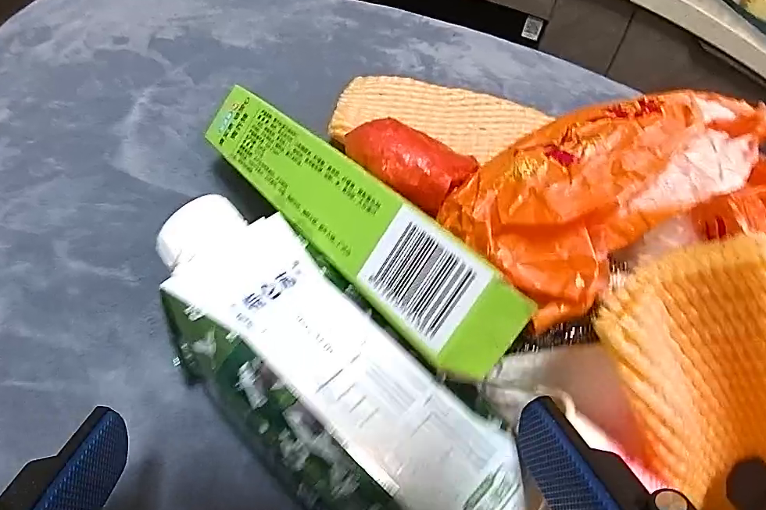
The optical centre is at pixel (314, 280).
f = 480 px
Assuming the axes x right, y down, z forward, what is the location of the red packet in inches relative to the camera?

(1.3, -1.6, 7.0)

